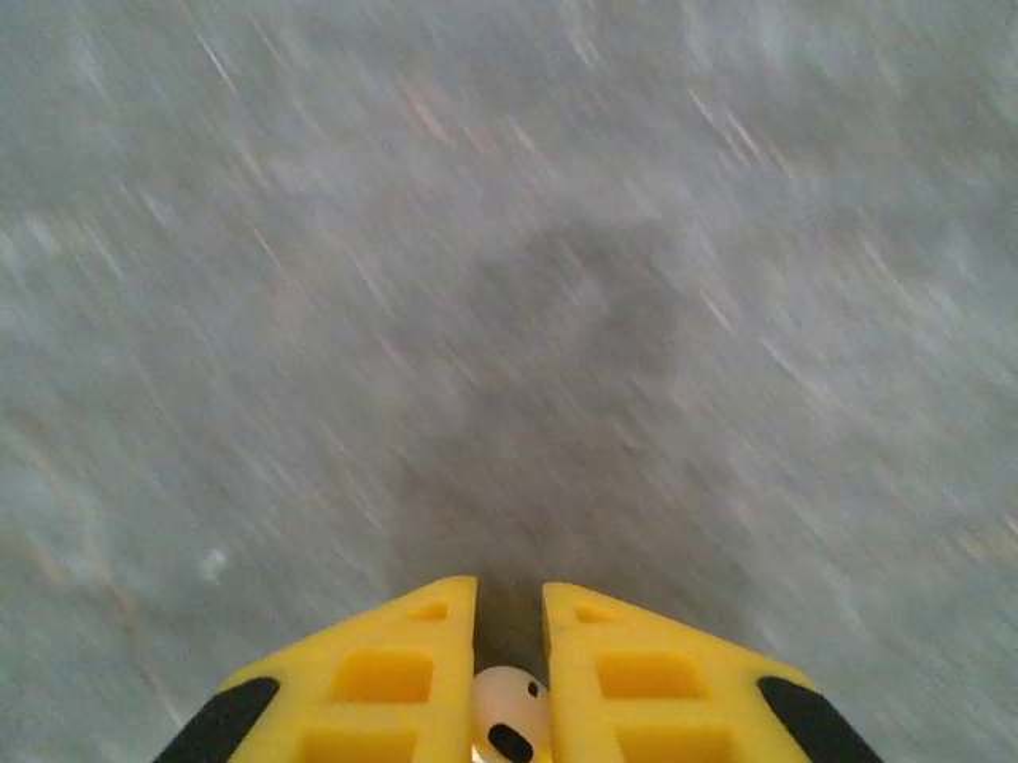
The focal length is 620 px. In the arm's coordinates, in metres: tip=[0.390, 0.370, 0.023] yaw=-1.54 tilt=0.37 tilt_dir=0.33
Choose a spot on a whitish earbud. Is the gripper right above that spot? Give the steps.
Whitish earbud: pixel (509, 719)
Where the gripper would land: (518, 606)
Error right in the picture ~ 0.000 m
Error up in the picture ~ -0.008 m
Picture right, in the arm's axes = (cos(yaw), sin(yaw)) = (cos(-1.54), sin(-1.54)) = (0.031, -1.000)
Picture up, in the arm's axes = (-sin(yaw), cos(yaw)) = (1.000, 0.031)
Move = error right * picture right + error up * picture up = 0.000 * (0.031, -1.000) + (-0.008) * (1.000, 0.031) = (-0.008, 0.000) m
Goal = tip + move = (0.390, 0.370) + (-0.008, 0.000) = (0.382, 0.370) m
Distance to move = sqrt((-0.008)**2 + 0.000**2) = 0.008 m
Lined up (within 0.02 m)? 0.008 < 0.02, so yes
